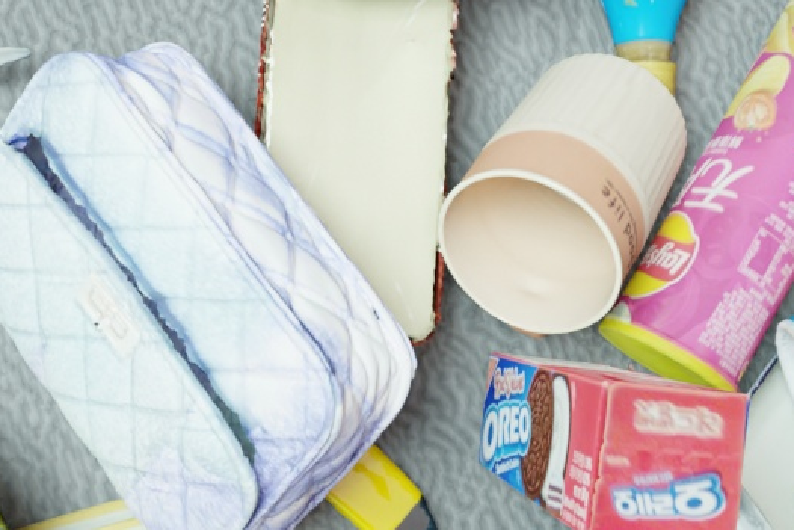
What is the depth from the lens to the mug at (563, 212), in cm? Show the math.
Edges: (629, 61), (494, 318)
Physical size across the view ≈ 13.0 cm
Size in the image = √((629 − 494)² + (318 − 61)²) = 290 px
Focal length ≈ 1390 px
Depth = focal length × physical size ÷ size in the image = 1390 × 13.0 ÷ 290 = 62.3 cm
